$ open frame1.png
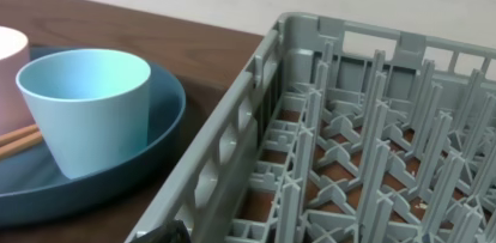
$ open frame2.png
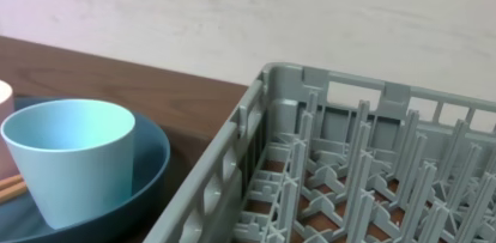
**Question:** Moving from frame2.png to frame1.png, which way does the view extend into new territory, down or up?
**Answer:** down

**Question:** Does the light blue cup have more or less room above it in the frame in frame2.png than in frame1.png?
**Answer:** more

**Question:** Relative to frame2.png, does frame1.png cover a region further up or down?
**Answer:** down

